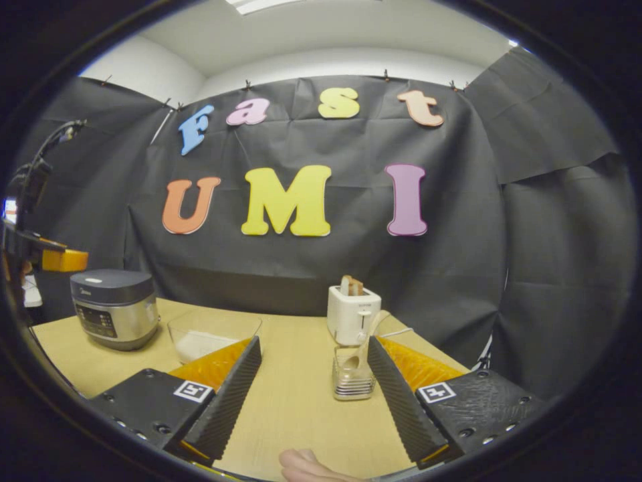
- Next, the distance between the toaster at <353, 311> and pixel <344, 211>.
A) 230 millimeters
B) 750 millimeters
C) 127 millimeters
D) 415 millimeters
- D)
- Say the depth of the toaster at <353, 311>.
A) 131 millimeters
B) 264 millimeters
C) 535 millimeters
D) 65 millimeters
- C)
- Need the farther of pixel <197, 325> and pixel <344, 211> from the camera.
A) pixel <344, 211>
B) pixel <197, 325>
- A)
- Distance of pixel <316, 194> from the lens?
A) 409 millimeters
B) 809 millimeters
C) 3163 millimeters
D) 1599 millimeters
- B)
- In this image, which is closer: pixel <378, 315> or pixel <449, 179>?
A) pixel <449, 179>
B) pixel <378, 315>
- B)
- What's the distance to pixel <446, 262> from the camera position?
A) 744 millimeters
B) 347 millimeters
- A)
